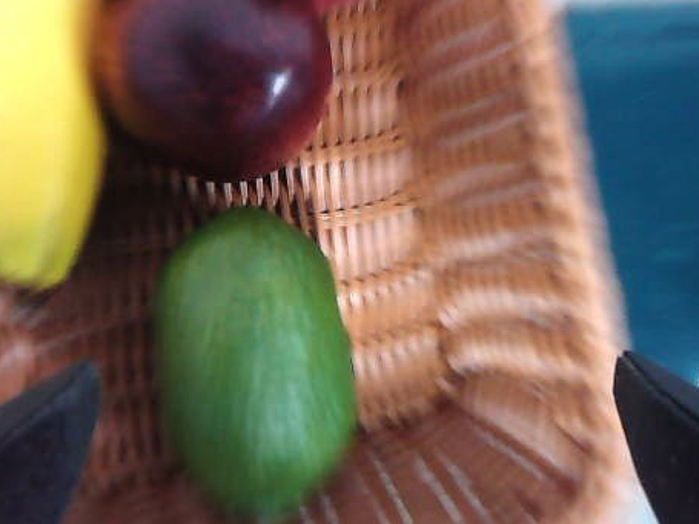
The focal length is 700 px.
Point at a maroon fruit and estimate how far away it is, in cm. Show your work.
Location: (217, 60)
Edge pixels: (107, 17), (317, 122)
Size in the image = √((317 − 107)² + (122 − 17)²) = 235 px
Physical size ≈ 6.3 cm
Distance from the camera = focal length × physical size ÷ size in the image = 700 × 6.3 ÷ 235 = 18.8 cm
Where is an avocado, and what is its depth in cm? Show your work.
Location: (254, 352)
Edge pixels: (234, 210), (275, 521)
Size in the image = √((275 − 234)² + (521 − 210)²) = 314 px
Physical size ≈ 8.3 cm
Distance from the camera = focal length × physical size ÷ size in the image = 700 × 8.3 ÷ 314 = 18.5 cm
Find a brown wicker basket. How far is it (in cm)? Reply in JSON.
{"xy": [443, 192], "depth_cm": 24.2}
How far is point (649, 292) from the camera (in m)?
0.268
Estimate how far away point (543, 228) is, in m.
0.204
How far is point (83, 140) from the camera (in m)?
0.189
